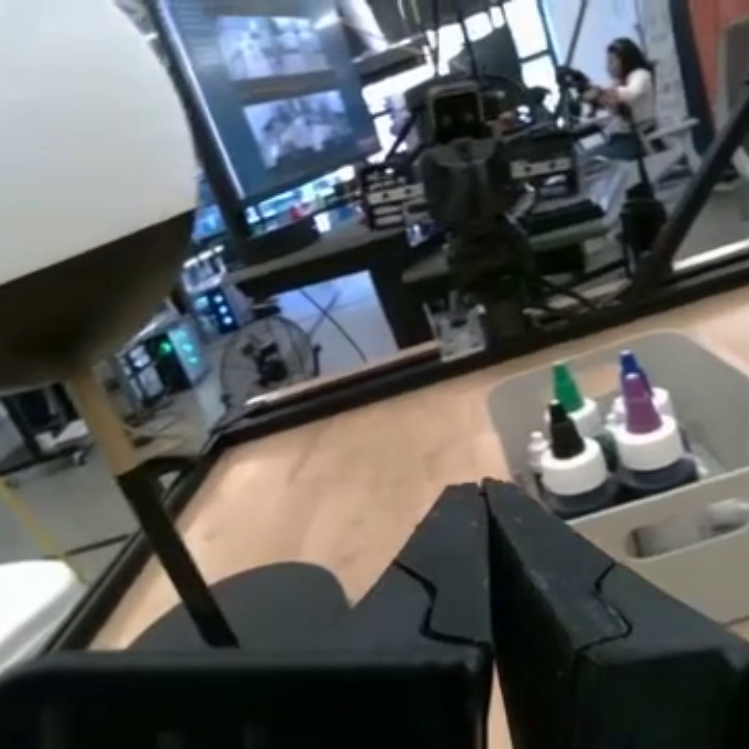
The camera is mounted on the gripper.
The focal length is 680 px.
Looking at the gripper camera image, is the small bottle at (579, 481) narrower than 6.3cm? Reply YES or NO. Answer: YES
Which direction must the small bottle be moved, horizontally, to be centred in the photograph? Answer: left
